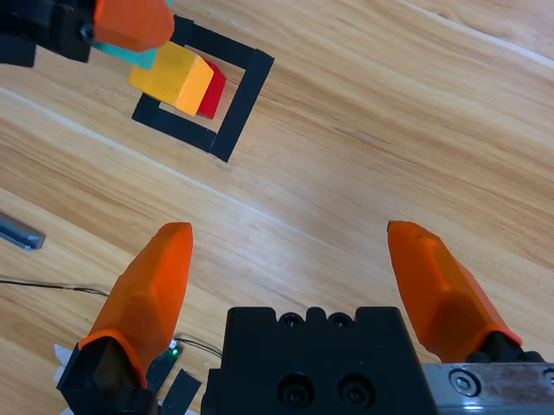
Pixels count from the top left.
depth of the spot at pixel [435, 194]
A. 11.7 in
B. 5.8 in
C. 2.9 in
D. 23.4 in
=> A
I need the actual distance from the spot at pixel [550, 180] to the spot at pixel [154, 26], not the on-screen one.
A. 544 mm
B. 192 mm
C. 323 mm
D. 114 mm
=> C
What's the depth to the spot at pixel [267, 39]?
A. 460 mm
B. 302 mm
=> B
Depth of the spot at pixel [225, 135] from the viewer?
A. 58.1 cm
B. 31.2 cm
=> B
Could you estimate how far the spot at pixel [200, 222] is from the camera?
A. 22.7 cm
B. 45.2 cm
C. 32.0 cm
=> C
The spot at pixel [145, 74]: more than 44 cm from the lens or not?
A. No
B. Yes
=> A
